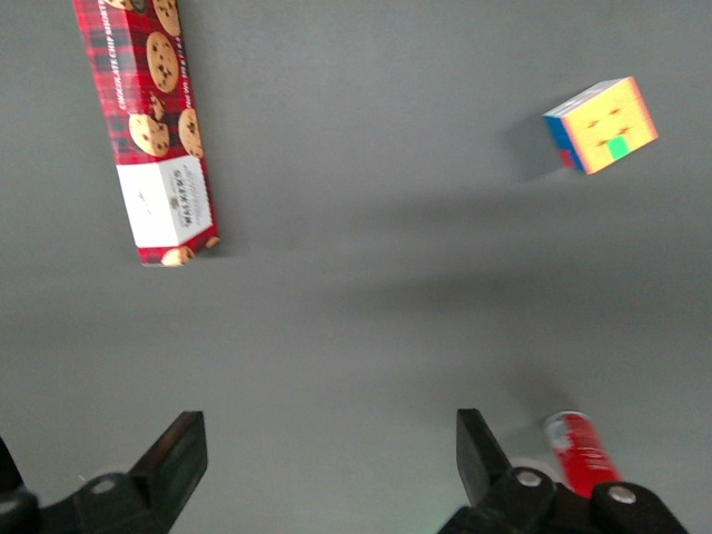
<question>Is a leftward sweep from the image centre the one that risks meeting the red bottle located at [579, 451]?</question>
<answer>no</answer>
<question>With the camera turning rightward, would whatever is at the centre of the current view leave the shot earlier or later than the red bottle located at [579, 451]?</question>
<answer>earlier</answer>
